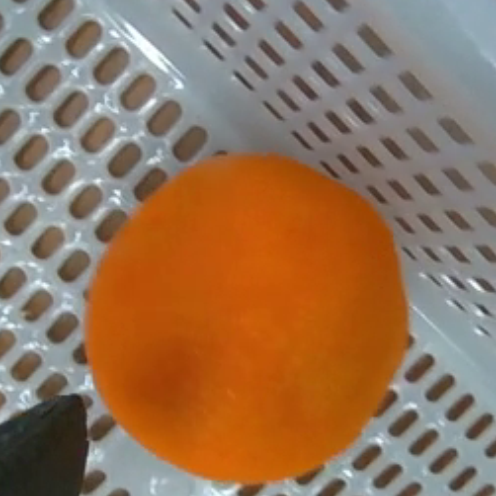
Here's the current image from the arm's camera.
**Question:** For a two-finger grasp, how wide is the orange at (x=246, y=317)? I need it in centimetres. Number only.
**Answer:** 7.4

